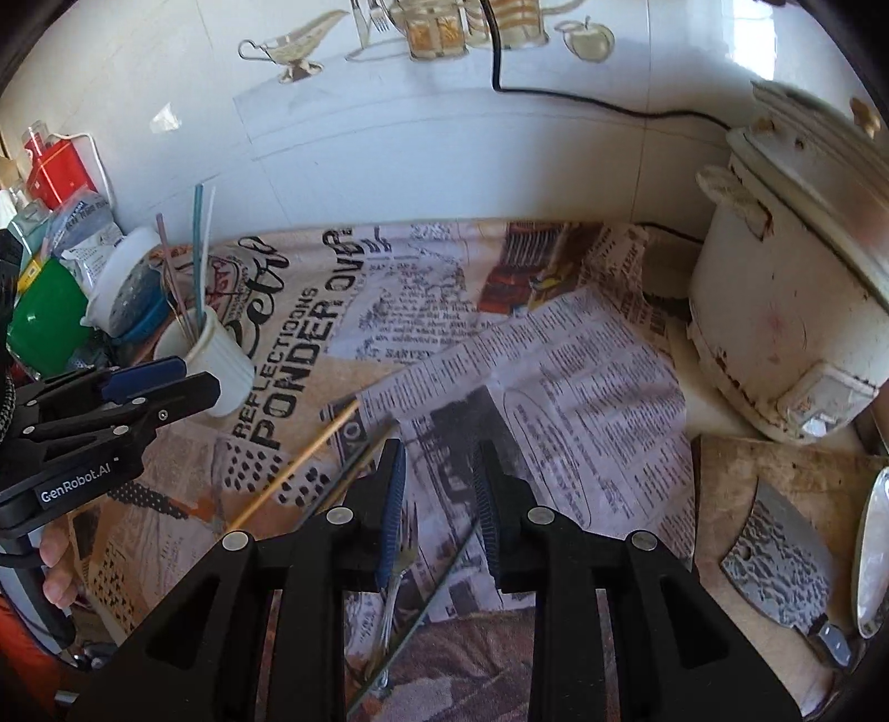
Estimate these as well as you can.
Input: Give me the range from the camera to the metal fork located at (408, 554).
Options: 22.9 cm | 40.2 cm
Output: 22.9 cm
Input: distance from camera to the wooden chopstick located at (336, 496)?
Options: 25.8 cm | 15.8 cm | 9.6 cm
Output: 25.8 cm
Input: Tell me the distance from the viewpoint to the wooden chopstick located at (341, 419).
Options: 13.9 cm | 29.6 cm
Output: 29.6 cm
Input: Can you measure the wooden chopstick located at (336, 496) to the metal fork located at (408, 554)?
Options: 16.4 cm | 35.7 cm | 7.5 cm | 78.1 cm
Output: 7.5 cm
